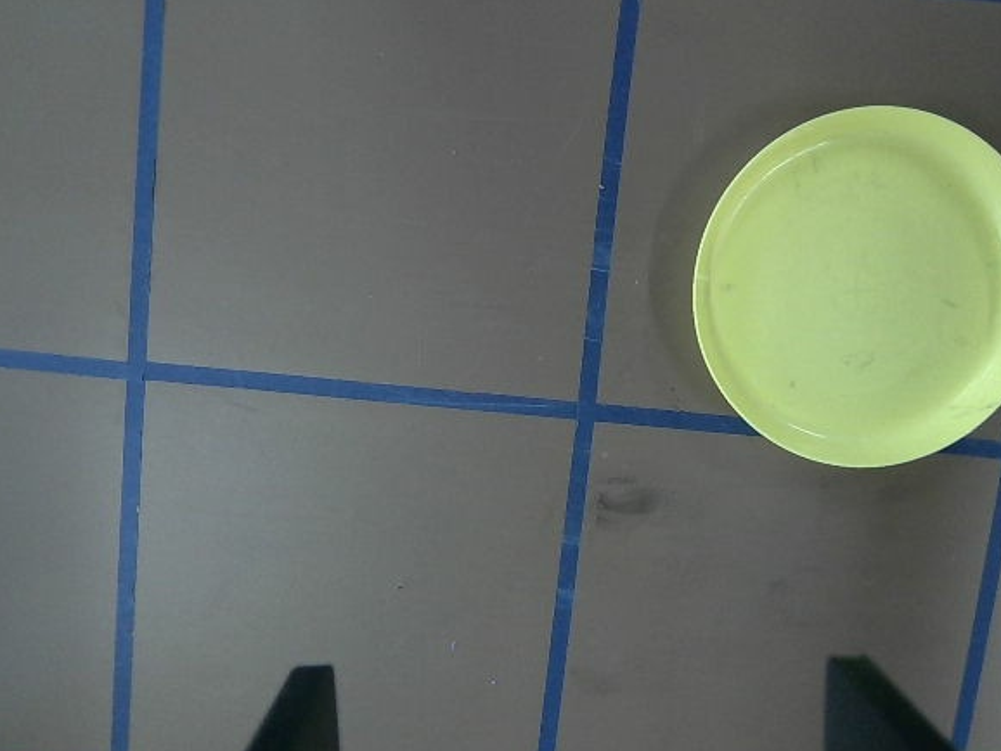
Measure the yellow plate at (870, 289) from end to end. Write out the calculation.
Physical span ≈ 18.4 cm
Edges: (742, 416), (1000, 157)
Span in pixels = √((1000 - 742)² + (416 - 157)²) = 366 px
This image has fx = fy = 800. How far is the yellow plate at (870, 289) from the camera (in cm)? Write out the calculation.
Depth = focal length · physical span / span in pixels = 800 · 18.4 / 366 = 40.2 cm
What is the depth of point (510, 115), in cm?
41.6
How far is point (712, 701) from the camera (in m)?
0.457
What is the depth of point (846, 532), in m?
0.445
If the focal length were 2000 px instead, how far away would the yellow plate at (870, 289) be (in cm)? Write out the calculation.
Depth = focal length · physical span / span in pixels = 2000 · 18.4 / 366 = 100.5 cm
